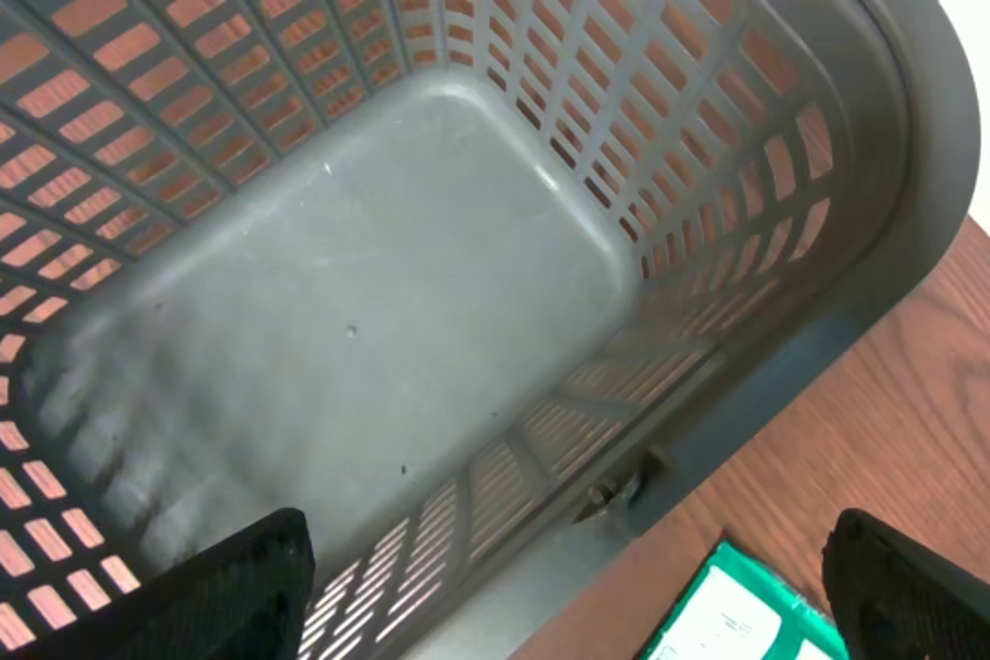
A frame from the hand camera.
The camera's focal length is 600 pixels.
Input: Quick one: left or right to line the gripper up with the green packet located at (739, 616)?
Output: Right
Input: Looking at this image, would you say the grey basket located at (402, 330) sits more than 0.15 m from the gripper's fingertips in a direct line?
Output: Yep
Input: Answer down or up: on screen, which way is the green packet located at (739, 616) from the grey basket located at (402, 330)?
Output: Down
